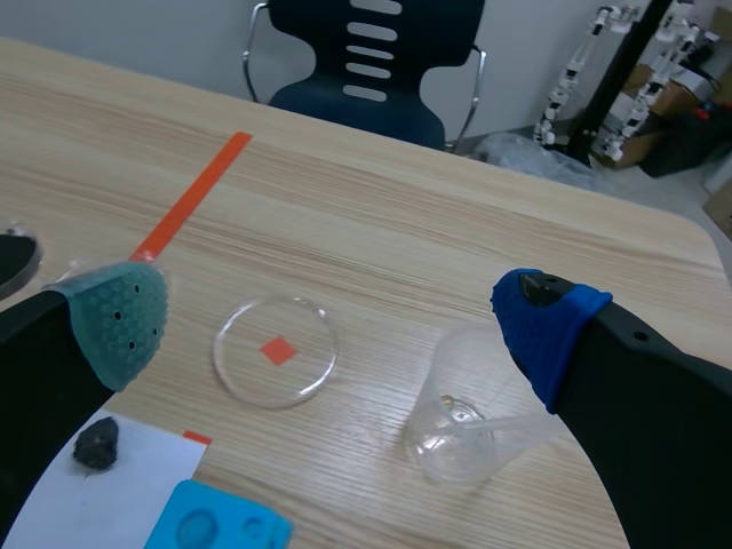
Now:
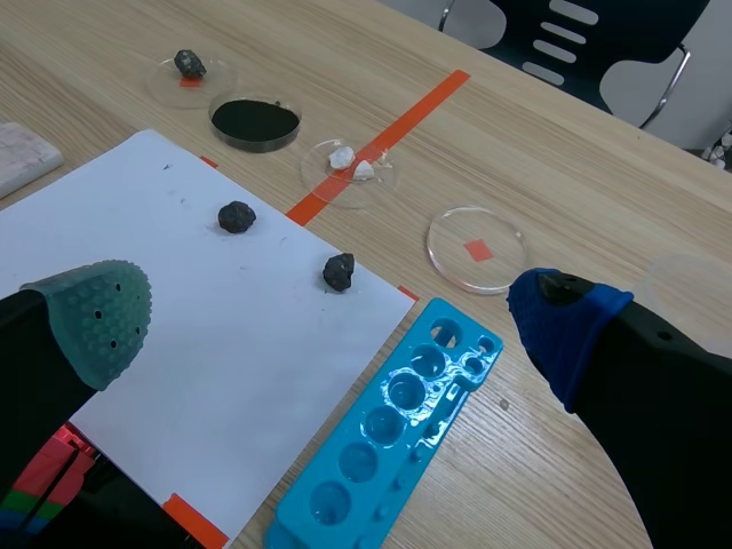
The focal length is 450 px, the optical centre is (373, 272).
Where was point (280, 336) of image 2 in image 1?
out of view
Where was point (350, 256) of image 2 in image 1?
[108, 421]
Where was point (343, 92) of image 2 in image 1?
[98, 193]
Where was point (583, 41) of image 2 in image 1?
[391, 57]
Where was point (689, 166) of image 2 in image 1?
[496, 179]
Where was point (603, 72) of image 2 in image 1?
[418, 81]
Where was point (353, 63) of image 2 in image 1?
[110, 153]
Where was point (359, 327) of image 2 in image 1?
[136, 509]
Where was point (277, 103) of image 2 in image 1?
[9, 231]
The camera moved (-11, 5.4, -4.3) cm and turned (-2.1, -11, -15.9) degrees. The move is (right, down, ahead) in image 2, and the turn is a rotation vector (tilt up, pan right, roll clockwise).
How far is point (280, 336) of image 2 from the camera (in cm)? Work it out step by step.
Match in image 1: out of view, so can't triangulate
Depth ≈ 32.3 cm
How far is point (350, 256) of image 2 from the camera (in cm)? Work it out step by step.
Match in image 1: (108, 421)
Lens distortion: small
Without the rotation = (108, 421) rotated by (2.1, 11, 15.9) degrees = (190, 331)
Disparity in x = 190 - 350 = -160 px
Pixels from centre = 190 - 373 = -183 px
Depth = (focal length * move right - pixels from centre * move ahead) / disparity = (450 * (-11) - (-183) * (-4.3)) / (-160) = (-4950 - 786.9) / (-160) = -5736.9 / (-160) = 35.9 cm
